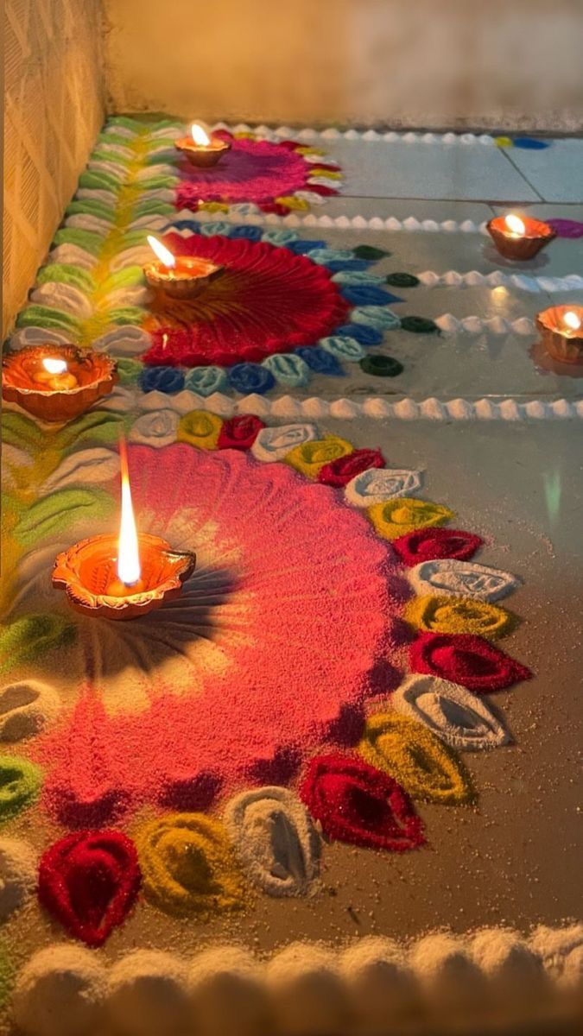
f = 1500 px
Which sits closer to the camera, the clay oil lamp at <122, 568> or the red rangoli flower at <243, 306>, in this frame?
In this photo, of the clay oil lamp at <122, 568> and the red rangoli flower at <243, 306>, the one closer to the camera is the clay oil lamp.
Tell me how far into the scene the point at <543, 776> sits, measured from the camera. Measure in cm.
The point at <543, 776> sits 70.4 cm from the camera.
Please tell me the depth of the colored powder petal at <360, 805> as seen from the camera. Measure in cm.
The estimated depth of the colored powder petal at <360, 805> from the camera is 68.4 cm.
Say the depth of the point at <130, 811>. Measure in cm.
The depth at the point at <130, 811> is 67.3 cm.
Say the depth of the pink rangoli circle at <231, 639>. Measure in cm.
The pink rangoli circle at <231, 639> sits 75.9 cm from the camera.
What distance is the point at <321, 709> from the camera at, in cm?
The distance from the camera to the point at <321, 709> is 72.5 cm.
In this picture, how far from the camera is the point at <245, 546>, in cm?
The camera sees the point at <245, 546> at a depth of 82.1 cm.
